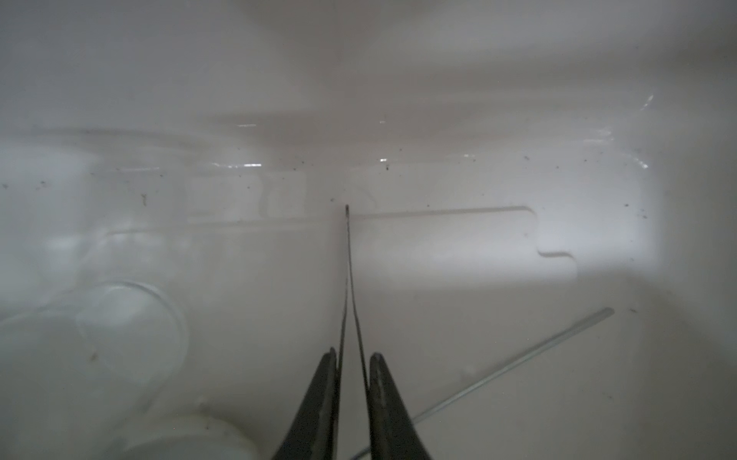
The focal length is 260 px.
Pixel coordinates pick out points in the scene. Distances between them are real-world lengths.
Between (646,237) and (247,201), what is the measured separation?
170 mm

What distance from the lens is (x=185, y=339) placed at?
10.1 cm

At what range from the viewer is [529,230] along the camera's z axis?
10.7 centimetres

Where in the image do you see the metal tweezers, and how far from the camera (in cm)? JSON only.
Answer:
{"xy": [347, 259], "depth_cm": 10.3}

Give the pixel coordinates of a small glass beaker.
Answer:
(131,318)

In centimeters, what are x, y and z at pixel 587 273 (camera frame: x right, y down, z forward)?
(10.2, 2.1, 11.2)

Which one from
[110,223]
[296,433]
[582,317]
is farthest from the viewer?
[582,317]

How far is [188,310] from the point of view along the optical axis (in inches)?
3.93

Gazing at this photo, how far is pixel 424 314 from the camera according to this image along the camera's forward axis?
109 millimetres

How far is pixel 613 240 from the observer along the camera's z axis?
11.1 cm

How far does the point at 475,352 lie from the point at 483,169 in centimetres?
7.5

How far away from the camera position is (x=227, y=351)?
0.103 m

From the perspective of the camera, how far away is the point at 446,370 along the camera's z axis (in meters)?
0.113

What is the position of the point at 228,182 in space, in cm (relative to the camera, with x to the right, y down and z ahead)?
(-4.5, -1.3, 9.3)

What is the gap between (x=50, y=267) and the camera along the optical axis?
9.4 cm

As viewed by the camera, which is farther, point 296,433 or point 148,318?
point 148,318

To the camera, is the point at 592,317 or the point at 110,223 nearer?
the point at 110,223

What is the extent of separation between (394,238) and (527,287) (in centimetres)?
6.3

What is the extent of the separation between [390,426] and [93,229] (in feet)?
0.378
